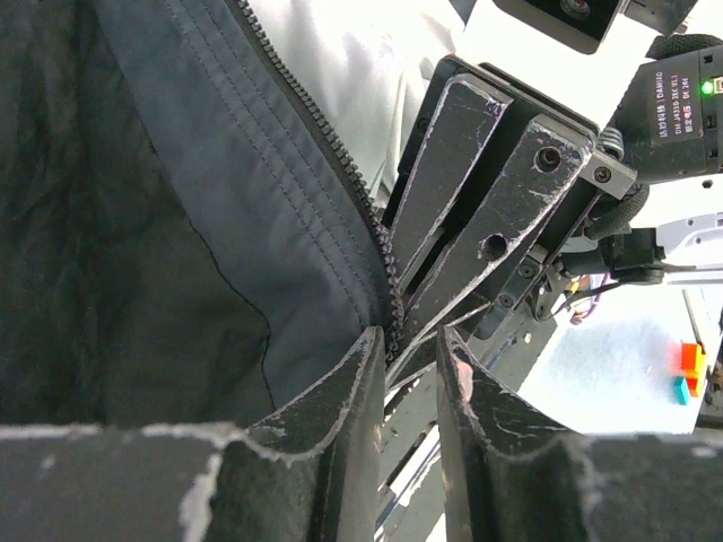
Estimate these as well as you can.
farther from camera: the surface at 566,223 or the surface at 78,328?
the surface at 78,328
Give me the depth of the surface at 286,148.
approximately 6.3 inches
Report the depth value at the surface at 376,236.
approximately 6.1 inches
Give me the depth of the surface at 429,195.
approximately 6.4 inches
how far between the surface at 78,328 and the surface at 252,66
approximately 7.0 inches
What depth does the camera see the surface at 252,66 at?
approximately 6.4 inches
